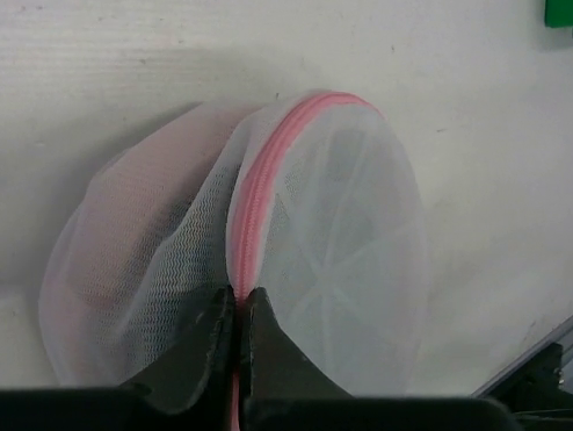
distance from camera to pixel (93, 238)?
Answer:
16.6 cm
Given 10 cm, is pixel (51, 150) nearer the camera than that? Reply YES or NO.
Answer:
NO
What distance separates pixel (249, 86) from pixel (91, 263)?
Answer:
12.7 cm
